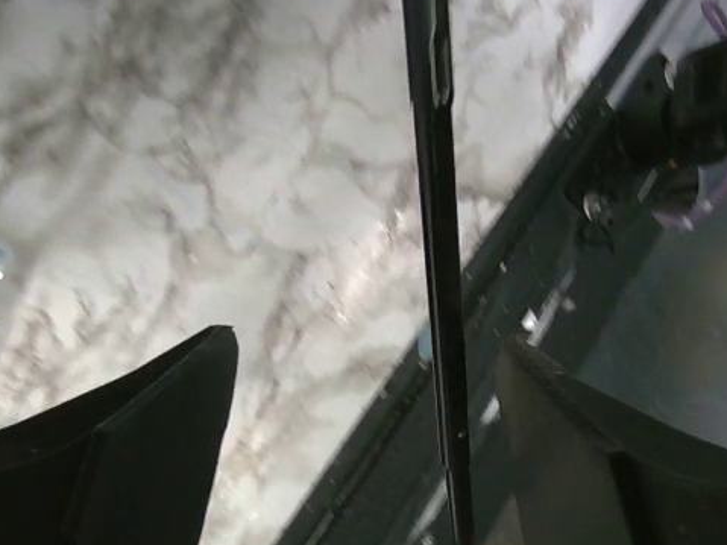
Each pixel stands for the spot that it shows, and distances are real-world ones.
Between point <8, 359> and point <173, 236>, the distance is 13.0 centimeters.
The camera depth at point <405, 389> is 48.2 centimeters.
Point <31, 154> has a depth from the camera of 40.0 centimeters.
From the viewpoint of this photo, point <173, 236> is 42.7 centimeters away.
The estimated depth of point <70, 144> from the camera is 40.8 centimeters.
